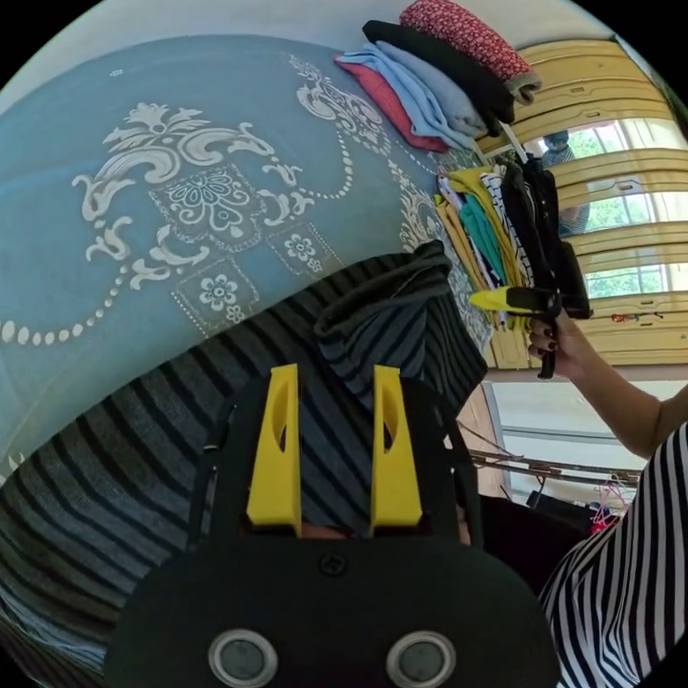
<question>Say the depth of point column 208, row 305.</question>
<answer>22.6 cm</answer>
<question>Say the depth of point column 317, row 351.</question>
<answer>27.4 cm</answer>
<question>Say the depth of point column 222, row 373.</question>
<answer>21.2 cm</answer>
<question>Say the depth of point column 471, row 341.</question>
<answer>48.5 cm</answer>
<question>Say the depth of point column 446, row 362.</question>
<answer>41.6 cm</answer>
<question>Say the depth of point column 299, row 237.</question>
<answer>30.2 cm</answer>
